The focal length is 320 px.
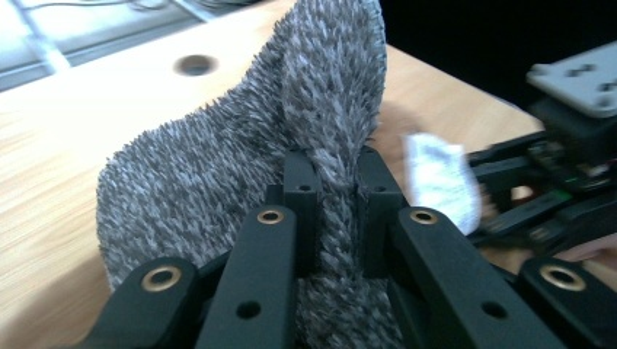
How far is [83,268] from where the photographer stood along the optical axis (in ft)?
0.755

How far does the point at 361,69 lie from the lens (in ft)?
0.347

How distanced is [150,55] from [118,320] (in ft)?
1.418

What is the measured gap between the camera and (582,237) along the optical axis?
201 millimetres

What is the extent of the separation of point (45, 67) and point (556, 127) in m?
1.815

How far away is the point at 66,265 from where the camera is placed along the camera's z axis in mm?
231

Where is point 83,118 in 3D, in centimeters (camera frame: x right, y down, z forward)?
(-23.4, -5.9, 32.6)

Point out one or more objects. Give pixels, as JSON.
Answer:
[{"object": "grey cloth", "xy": [290, 131]}]

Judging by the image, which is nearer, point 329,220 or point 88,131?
point 329,220

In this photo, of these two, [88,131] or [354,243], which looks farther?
[88,131]

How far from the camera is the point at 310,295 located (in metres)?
0.090

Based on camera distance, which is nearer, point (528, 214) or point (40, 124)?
point (528, 214)

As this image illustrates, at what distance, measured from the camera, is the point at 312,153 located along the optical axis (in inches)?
3.89

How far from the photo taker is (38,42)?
1.482m

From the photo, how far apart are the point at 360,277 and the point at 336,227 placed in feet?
0.049

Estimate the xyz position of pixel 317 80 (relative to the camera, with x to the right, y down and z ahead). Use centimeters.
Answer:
(0.3, -3.0, 10.2)

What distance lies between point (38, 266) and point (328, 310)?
0.248 m

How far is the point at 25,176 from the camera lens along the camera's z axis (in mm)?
276
